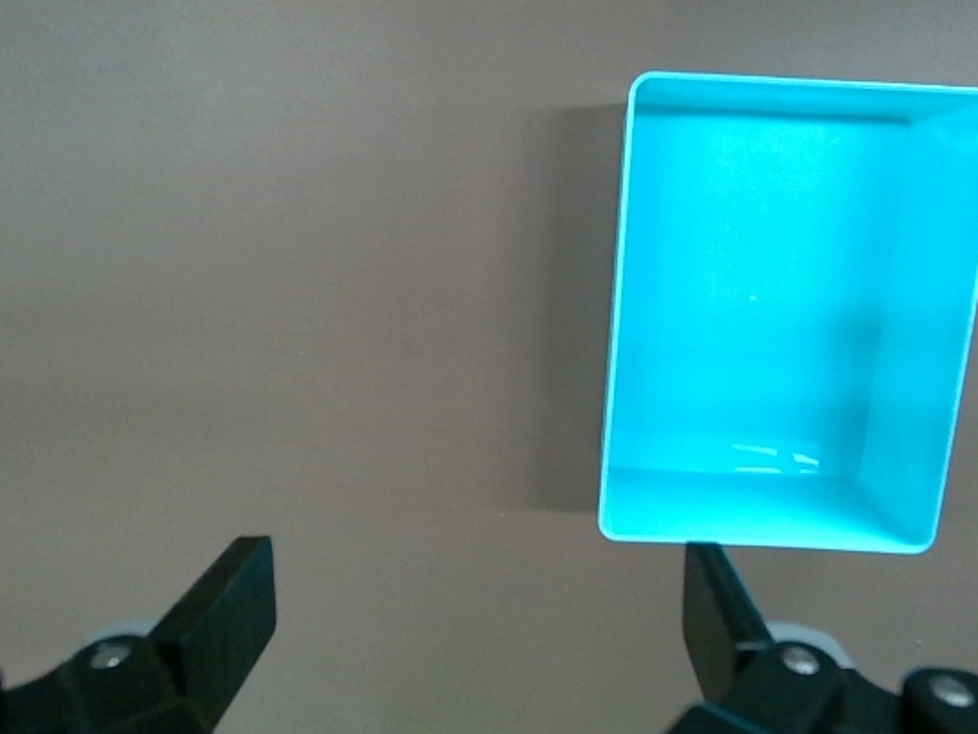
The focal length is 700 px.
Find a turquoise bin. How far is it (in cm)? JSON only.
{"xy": [806, 218], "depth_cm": 55.2}
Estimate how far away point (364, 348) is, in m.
0.580
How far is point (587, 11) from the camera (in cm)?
52.9
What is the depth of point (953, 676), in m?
0.096
